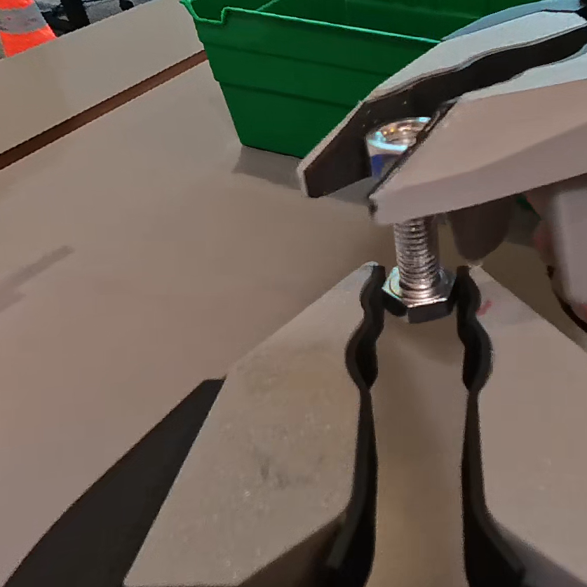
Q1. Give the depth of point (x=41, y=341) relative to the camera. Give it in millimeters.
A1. 329 millimeters.

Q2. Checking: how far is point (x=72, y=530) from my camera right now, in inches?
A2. 3.0 inches.

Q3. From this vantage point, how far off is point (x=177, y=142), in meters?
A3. 0.476 meters.

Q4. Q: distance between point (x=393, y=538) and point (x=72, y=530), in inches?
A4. 6.5 inches.

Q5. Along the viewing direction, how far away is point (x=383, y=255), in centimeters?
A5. 33.8 centimeters.

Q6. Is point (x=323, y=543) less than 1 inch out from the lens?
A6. Nope.

